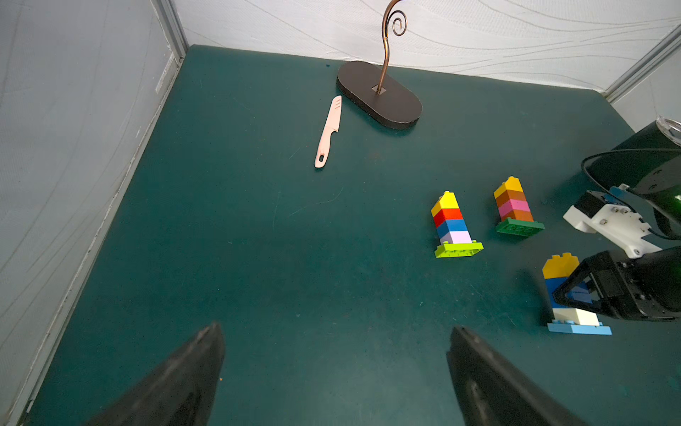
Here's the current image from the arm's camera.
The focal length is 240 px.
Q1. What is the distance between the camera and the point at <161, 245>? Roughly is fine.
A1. 34 cm

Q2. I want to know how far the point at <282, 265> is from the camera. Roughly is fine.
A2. 34 cm

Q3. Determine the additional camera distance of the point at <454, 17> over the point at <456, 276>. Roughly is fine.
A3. 17 cm

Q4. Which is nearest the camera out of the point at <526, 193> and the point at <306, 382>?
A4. the point at <306, 382>

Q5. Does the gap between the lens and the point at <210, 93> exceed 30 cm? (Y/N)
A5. Y

